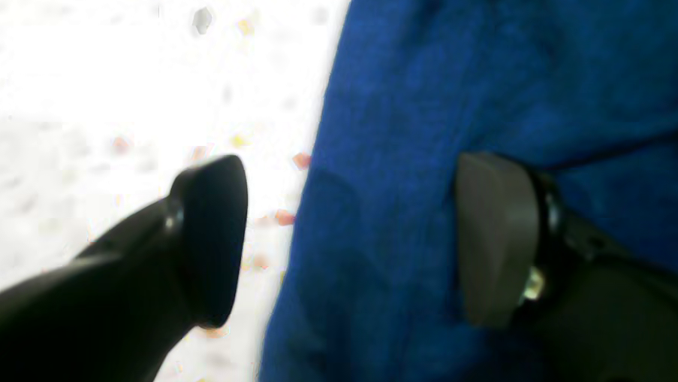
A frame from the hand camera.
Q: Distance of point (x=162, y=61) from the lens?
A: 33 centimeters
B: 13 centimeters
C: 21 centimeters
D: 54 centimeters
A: C
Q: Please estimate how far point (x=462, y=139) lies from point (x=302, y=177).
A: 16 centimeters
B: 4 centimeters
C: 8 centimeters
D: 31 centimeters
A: C
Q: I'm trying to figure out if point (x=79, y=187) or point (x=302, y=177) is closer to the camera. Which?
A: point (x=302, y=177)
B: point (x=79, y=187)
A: A
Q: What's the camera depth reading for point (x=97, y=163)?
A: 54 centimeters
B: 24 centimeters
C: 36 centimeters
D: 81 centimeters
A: B
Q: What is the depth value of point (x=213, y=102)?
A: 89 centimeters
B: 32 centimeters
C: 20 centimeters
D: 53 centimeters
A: C
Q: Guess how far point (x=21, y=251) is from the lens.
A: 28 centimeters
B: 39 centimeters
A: A
